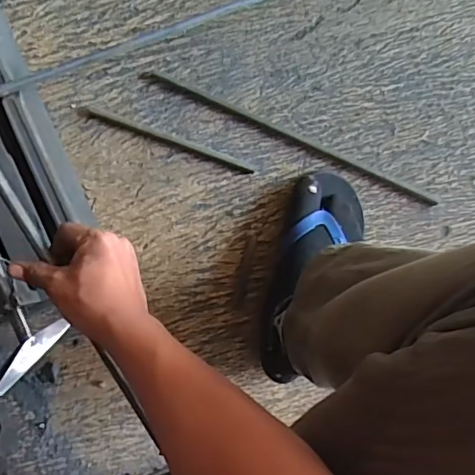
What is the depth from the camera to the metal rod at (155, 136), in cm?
64.0
